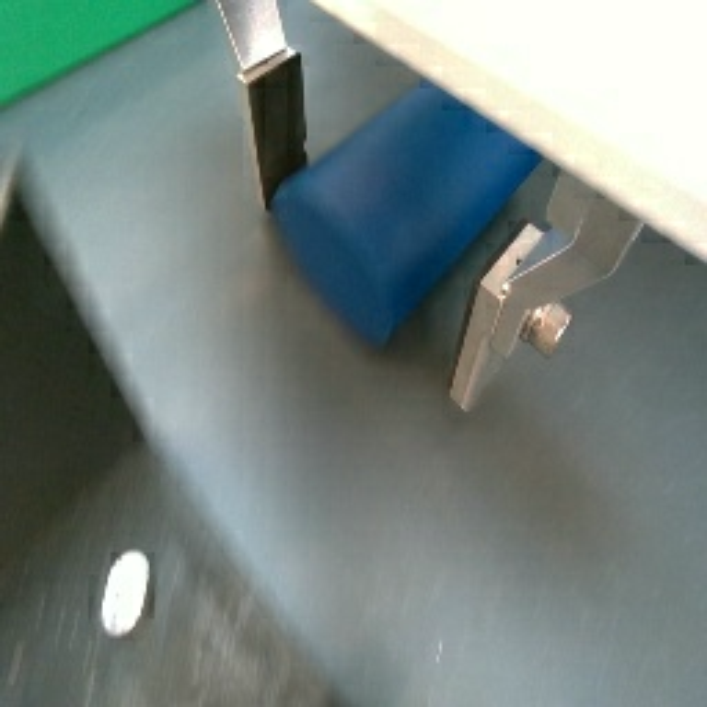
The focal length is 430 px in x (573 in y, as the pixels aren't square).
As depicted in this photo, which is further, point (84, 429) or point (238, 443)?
point (238, 443)

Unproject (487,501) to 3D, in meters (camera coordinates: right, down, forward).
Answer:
(0.042, 0.033, 0.128)

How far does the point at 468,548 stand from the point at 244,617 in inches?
2.45

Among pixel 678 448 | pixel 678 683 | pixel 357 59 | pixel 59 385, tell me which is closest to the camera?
pixel 59 385

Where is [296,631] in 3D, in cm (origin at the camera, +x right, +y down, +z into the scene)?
(-1.2, 5.3, 11.0)

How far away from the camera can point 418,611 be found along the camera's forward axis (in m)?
0.114

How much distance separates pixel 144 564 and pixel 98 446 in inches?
1.00

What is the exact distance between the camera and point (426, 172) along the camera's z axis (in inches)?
5.32

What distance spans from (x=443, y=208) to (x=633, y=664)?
108 millimetres

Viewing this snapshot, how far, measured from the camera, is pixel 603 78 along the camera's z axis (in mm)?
55

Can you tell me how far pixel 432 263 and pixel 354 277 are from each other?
0.025m

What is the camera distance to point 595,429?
0.141 m

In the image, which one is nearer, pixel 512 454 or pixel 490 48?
pixel 490 48

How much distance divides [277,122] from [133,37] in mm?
127

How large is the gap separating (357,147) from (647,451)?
12.0 cm

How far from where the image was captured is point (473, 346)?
118mm

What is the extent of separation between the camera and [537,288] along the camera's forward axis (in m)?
0.097

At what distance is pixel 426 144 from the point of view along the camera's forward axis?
0.139 metres

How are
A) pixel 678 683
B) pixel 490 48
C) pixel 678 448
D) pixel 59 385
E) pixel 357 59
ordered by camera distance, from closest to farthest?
pixel 490 48 < pixel 59 385 < pixel 678 683 < pixel 678 448 < pixel 357 59

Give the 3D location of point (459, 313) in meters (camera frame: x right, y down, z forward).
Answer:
(0.042, -0.011, 0.158)

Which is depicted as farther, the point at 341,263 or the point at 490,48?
the point at 341,263

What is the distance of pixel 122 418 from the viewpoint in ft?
0.364

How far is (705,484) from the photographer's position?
0.445ft
